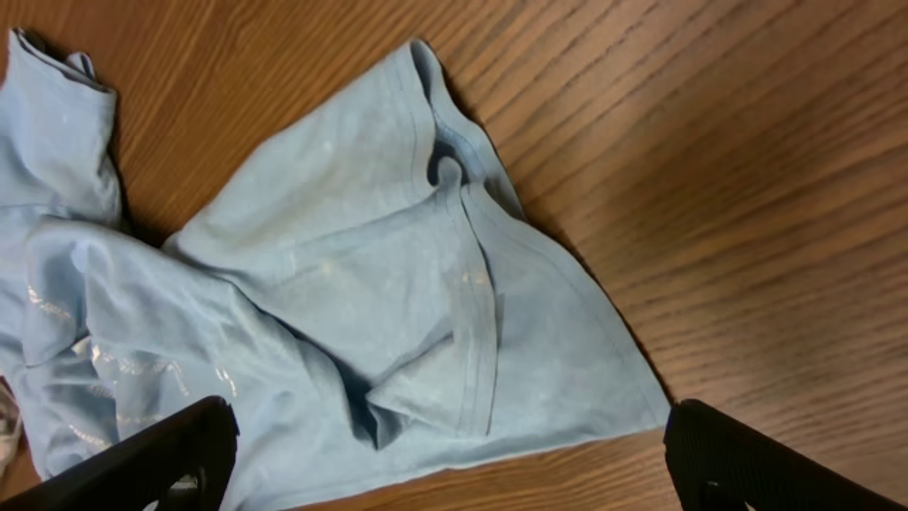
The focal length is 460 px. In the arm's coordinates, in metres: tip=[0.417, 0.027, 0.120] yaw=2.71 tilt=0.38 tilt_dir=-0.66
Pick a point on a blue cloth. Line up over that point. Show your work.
Blue cloth: at (358, 300)
Where the gripper would land: (554, 244)
Error right in the picture ≈ -0.100 m
Error up in the picture ≈ -0.042 m
Picture right, in the arm's axes = (cos(yaw), sin(yaw)) = (cos(2.71), sin(2.71)) = (-0.908, 0.418)
Picture up, in the arm's axes = (-sin(yaw), cos(yaw)) = (-0.418, -0.908)
Move = error right * picture right + error up * picture up = -0.100 * (-0.908, 0.418) + (-0.042) * (-0.418, -0.908) = (0.108, -0.004) m
New position = tip + move = (0.417, 0.027) + (0.108, -0.004) = (0.525, 0.023) m
Distance to move = sqrt(0.108^2 + (-0.004)^2) = 0.108 m
Lined up to begin with (within 0.02 m)? 0.108 >= 0.02, so no
